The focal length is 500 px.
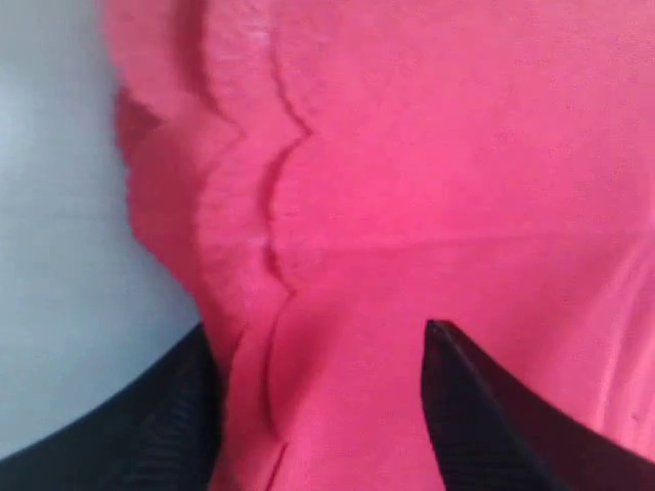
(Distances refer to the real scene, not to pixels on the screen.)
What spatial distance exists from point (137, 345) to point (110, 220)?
3.0 cm

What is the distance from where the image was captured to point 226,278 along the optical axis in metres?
0.110

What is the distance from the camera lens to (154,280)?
0.109 meters

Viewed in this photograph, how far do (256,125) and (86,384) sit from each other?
2.64 inches

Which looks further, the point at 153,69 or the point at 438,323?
the point at 438,323

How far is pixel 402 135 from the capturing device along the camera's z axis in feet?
0.417

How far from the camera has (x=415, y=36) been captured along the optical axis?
120 mm

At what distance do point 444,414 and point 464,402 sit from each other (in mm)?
12

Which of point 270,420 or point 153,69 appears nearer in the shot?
point 153,69

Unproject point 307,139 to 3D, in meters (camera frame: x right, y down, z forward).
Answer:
(-0.004, -0.019, 0.113)

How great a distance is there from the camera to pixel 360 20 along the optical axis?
0.112 m

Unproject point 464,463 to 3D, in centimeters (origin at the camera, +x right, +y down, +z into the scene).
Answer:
(2.5, 4.3, 9.0)

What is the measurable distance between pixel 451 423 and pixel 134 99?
0.281 ft

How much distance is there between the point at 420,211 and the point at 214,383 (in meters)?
0.068

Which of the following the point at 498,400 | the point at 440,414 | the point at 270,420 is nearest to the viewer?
the point at 498,400

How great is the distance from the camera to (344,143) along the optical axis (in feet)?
0.390

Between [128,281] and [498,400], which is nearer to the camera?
[498,400]

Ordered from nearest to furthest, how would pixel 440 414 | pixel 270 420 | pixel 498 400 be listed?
pixel 498 400 → pixel 440 414 → pixel 270 420

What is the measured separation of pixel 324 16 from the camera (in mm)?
108

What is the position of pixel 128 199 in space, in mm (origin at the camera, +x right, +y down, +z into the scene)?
(-39, -5, 101)

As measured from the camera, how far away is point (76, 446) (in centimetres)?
6.7

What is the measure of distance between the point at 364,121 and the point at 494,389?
65 millimetres

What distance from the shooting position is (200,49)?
0.095m
